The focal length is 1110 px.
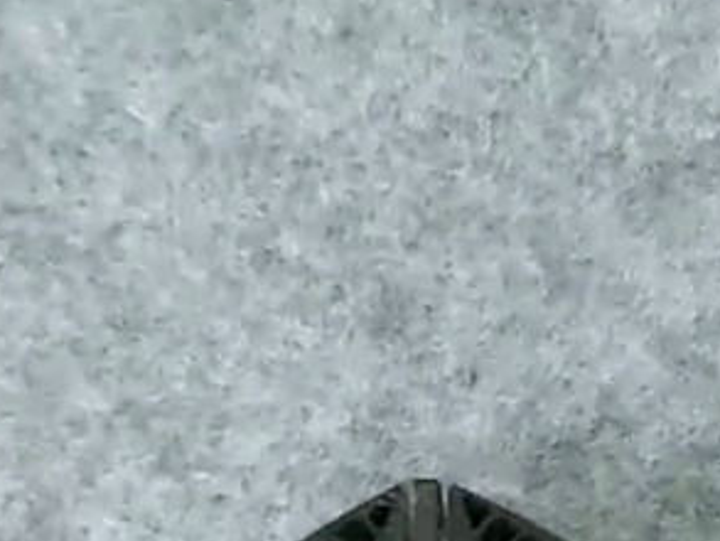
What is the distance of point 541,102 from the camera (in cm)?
14.1

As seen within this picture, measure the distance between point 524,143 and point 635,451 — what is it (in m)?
0.042

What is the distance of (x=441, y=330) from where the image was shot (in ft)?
0.462

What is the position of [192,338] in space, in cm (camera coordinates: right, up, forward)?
(-2.1, -0.9, 14.3)

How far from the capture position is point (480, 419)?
0.461 ft

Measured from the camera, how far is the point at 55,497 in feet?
0.470

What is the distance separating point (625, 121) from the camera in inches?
5.51

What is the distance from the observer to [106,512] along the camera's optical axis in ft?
0.469

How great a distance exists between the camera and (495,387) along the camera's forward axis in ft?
0.461

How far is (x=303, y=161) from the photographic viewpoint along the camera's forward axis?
14.2 cm

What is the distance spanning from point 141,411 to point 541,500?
0.052 meters

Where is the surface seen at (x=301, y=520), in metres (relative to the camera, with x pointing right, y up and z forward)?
(-0.007, -0.032, 0.141)

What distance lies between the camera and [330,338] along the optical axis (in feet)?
0.465

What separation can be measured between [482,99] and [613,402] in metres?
0.042

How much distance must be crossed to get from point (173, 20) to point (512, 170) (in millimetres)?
46

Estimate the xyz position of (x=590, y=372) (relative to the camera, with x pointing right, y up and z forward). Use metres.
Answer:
(0.029, -0.013, 0.140)

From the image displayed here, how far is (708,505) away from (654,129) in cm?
4.9
